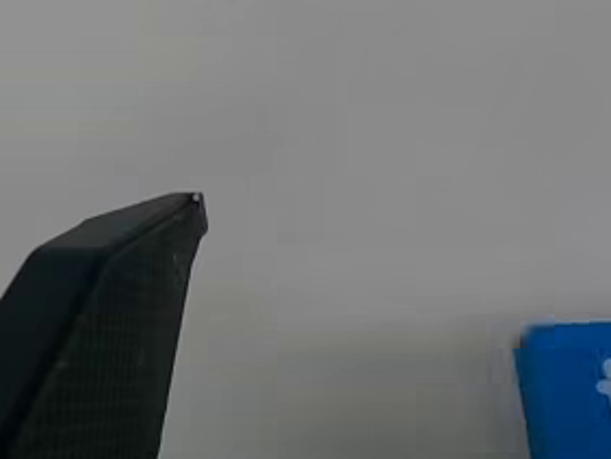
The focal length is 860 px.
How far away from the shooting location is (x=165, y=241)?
91 mm

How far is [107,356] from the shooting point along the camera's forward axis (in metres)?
0.076

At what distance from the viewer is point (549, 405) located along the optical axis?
0.470 ft

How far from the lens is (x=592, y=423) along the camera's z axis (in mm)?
143

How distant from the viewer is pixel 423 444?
0.146 metres

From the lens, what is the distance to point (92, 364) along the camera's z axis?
2.89 inches
